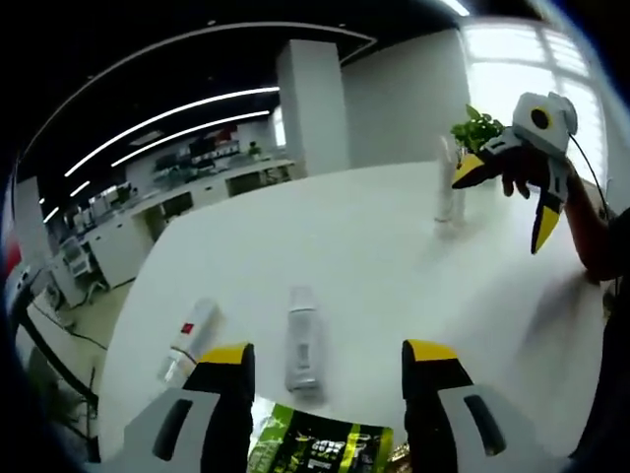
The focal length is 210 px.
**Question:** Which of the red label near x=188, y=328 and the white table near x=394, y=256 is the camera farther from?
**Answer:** the white table

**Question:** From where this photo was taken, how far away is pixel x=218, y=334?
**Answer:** 21.0 centimetres

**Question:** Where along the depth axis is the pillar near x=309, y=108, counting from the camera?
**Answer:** 230.1 centimetres

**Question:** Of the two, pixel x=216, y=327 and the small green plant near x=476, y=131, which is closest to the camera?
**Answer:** pixel x=216, y=327

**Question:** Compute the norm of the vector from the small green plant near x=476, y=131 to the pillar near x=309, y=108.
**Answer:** 229.4 centimetres

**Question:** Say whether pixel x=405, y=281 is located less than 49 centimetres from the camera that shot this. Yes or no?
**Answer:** yes

